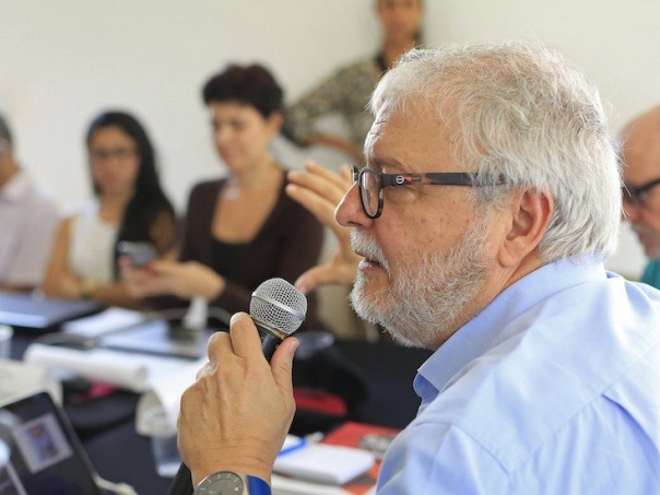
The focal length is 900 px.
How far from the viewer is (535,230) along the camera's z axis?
1073 mm

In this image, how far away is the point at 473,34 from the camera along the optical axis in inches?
176

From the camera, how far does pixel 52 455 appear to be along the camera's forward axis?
139 cm

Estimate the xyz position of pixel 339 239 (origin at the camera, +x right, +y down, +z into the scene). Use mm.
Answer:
(20, -16, 1929)

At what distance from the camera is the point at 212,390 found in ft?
3.54

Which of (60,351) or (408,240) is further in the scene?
(60,351)

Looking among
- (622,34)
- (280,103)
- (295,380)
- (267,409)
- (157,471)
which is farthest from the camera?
(622,34)

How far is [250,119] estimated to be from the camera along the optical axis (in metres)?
3.03

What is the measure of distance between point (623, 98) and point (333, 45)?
1562 mm

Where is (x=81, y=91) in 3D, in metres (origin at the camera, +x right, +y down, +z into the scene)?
(-1.55, -0.97, 5.56)

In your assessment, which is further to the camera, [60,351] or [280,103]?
[280,103]

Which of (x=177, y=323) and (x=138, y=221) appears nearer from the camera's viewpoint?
(x=177, y=323)

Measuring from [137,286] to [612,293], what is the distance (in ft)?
6.09

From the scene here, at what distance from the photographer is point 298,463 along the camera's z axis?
4.89 feet

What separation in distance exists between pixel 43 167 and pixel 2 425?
468 cm

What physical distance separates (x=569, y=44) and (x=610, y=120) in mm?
3095

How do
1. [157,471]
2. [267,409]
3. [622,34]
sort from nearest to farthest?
[267,409] < [157,471] < [622,34]

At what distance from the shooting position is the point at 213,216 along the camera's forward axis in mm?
3100

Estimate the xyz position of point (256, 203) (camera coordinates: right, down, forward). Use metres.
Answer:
(-0.25, -0.15, 3.02)

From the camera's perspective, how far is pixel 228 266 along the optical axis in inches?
117

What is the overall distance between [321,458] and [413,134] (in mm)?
666

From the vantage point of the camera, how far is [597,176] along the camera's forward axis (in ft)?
3.56

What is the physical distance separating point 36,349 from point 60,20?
387 cm
